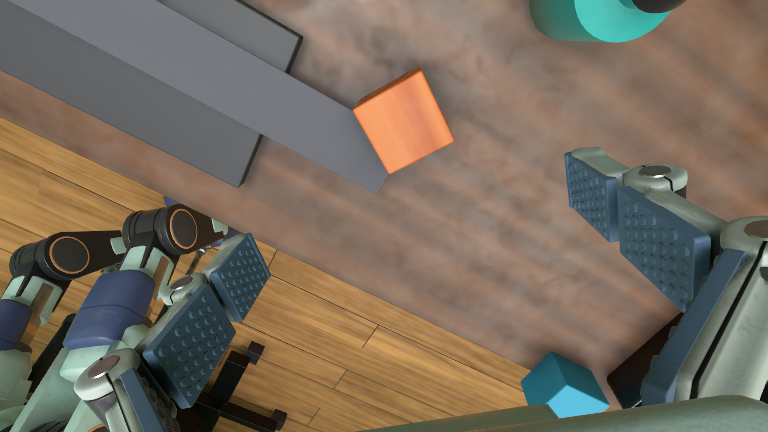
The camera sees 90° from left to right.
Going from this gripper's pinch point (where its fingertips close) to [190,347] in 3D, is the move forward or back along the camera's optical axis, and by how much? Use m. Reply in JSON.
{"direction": "back", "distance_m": 0.046}

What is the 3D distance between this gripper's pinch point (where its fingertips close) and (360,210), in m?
0.22

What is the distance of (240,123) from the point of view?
1.111 ft

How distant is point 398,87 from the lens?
28.7 cm

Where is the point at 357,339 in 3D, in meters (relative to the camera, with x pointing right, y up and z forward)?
(-0.099, -0.462, 1.438)

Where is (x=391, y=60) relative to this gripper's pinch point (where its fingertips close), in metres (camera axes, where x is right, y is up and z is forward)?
(-0.003, 0.133, 0.155)

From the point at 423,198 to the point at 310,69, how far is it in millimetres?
156

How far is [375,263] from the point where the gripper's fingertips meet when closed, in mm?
248

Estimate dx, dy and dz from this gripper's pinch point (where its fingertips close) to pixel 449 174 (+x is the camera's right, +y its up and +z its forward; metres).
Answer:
(0.053, 0.041, 0.196)

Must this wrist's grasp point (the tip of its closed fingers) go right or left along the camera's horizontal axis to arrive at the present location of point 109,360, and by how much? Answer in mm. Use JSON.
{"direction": "left", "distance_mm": 87}

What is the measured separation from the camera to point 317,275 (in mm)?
1323

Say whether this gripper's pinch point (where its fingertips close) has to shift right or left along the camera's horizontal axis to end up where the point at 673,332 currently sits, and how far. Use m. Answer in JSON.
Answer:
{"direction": "right", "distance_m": 0.042}

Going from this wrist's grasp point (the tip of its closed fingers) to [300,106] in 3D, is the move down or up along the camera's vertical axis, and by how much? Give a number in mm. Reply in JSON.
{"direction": "up", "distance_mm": 94}

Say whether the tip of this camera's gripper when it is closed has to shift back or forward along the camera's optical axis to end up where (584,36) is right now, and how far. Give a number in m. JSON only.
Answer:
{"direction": "forward", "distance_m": 0.071}

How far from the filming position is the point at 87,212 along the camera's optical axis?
1262 millimetres

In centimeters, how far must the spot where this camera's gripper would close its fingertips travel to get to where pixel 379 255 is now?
24.2

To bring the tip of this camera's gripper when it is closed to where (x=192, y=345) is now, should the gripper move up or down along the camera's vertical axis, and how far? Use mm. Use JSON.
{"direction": "down", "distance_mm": 41}

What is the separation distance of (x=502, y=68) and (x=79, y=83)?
36.2cm

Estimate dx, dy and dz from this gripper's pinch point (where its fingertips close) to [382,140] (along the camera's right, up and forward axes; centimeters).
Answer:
(-1.0, 6.1, 13.4)

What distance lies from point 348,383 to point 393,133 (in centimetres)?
144.8
